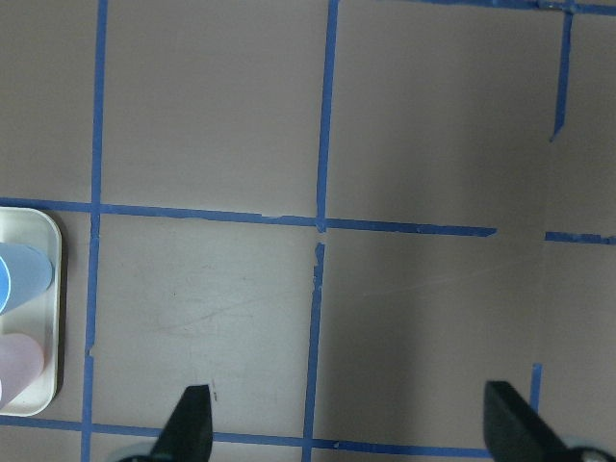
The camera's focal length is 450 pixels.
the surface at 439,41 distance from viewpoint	46.7 centimeters
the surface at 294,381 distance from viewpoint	48.3 centimeters
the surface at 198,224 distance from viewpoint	47.7 centimeters
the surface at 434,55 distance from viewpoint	46.7 centimeters
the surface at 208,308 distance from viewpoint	48.1 centimeters
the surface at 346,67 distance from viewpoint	46.8 centimeters
